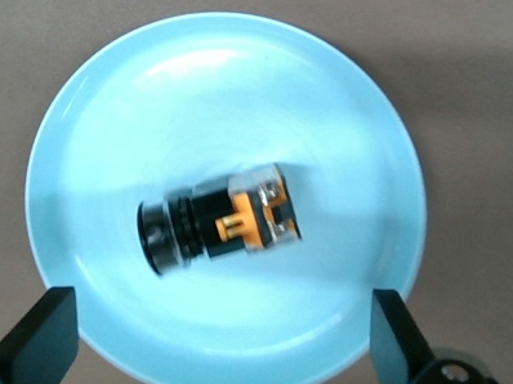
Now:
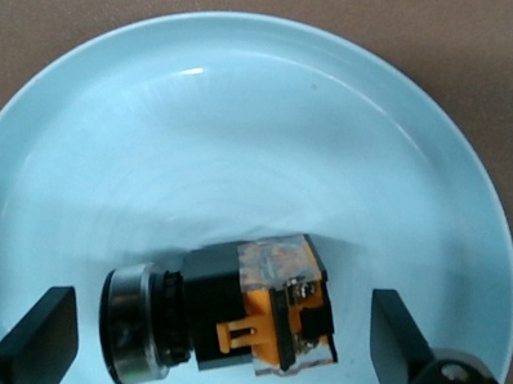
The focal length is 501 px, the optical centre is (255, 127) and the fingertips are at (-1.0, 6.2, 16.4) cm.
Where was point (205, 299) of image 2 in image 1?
[206, 207]
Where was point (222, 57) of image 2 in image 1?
[199, 46]
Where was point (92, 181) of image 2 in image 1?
[120, 145]
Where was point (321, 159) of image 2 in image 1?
[280, 109]
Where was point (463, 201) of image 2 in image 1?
[380, 125]
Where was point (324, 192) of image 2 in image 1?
[285, 133]
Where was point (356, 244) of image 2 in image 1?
[311, 166]
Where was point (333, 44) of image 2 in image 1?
[273, 26]
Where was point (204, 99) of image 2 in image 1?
[191, 77]
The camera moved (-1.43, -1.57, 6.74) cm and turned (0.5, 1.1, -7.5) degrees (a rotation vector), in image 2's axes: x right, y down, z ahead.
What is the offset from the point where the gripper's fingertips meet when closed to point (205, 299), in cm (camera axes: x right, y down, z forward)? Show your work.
Same point in image 1: (206, 207)
Lens distortion: small
Corrected for the turn = (206, 207) rotated by (-0.5, -1.1, 7.5) degrees = (186, 204)
Disparity in y = 204 - 299 = -95 px
Pixels from centre = 204 - 127 = 77 px
Depth = (focal length · move down - pixels from centre · move ahead) / disparity = (501 · (-1.57) - 77 · 6.74) / (-95) = (-786.57 - 518.98) / (-95) = -1305.55 / (-95) = 13.7 cm
Right of the camera = (x - centre x) · depth / focal length = (205 - 255) · 13.7 / 501 = -1.4 cm
Down from the camera = (y - centre y) · depth / focal length = (299 - 127) · 13.7 / 501 = 4.7 cm
From the fingertips = (right, down, depth) - fingertips = (-1.4, 4.7, 13.7) - (-1.0, 6.2, 16.4) = (-0.4, -1.5, -2.7) cm
Between the fingers? maybe
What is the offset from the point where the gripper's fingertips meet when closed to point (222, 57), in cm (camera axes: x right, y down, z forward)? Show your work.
Same point in image 1: (199, 46)
Lens distortion: small
Corrected for the turn = (199, 46) rotated by (-0.5, -1.1, 7.5) degrees = (200, 43)
Disparity in x = 200 - 222 = -22 px
Pixels from centre = 200 - 255 = -55 px
Depth = (focal length · move right - pixels from centre · move ahead) / disparity = (501 · (-1.43) - (-55) · 6.74) / (-22) = (-716.43 - (-370.7)) / (-22) = -345.73 / (-22) = 15.7 cm
Right of the camera = (x - centre x) · depth / focal length = (222 - 255) · 15.7 / 501 = -1.0 cm
Down from the camera = (y - centre y) · depth / focal length = (57 - 127) · 15.7 / 501 = -2.2 cm
From the fingertips = (right, down, depth) - fingertips = (-1.0, -2.2, 15.7) - (-1.0, 6.2, 16.4) = (0.0, -8.4, -0.7) cm
Between the fingers? no
